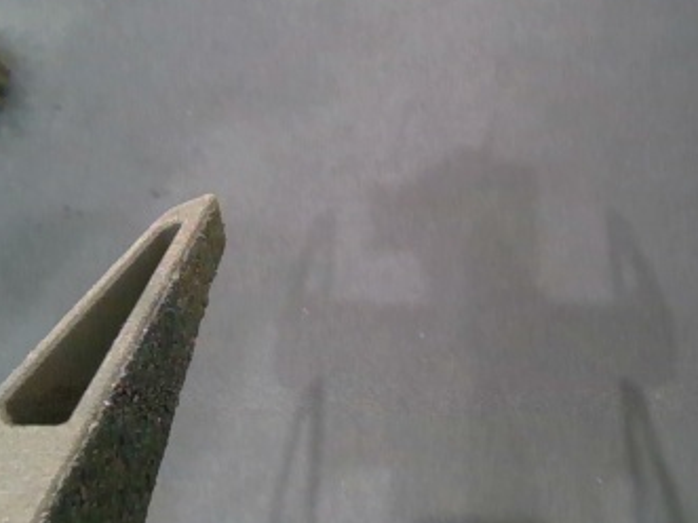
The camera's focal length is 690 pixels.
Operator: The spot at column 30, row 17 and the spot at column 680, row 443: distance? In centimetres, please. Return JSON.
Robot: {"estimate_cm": 29.6}
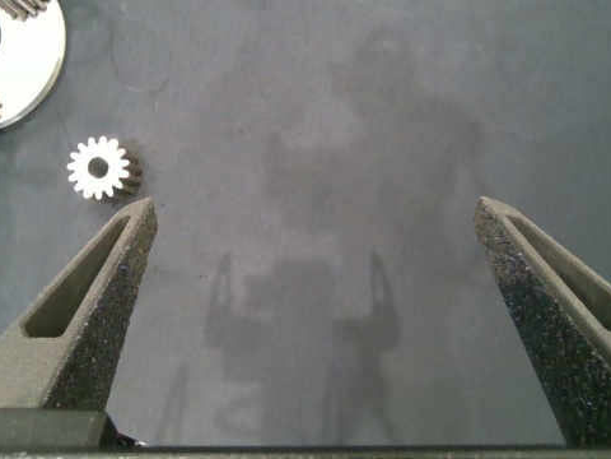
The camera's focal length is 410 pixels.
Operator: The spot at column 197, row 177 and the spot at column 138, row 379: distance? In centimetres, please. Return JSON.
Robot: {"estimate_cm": 14.9}
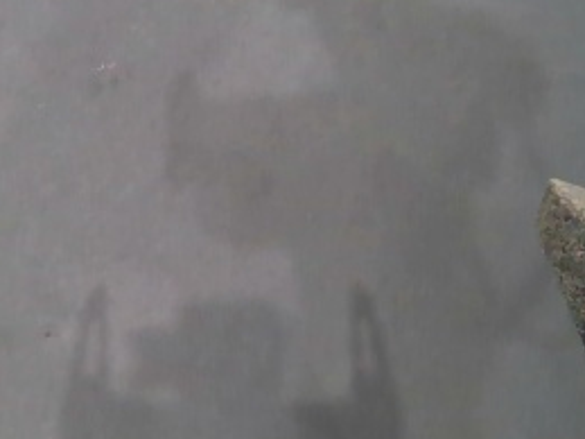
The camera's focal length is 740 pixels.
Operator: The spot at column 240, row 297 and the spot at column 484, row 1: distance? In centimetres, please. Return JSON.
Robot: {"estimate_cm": 15.8}
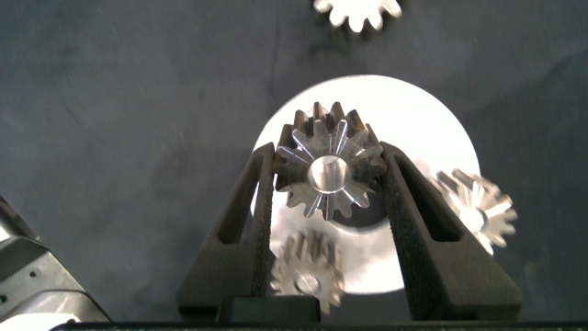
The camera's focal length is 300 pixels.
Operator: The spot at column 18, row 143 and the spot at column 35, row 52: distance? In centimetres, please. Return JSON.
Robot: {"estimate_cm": 6.6}
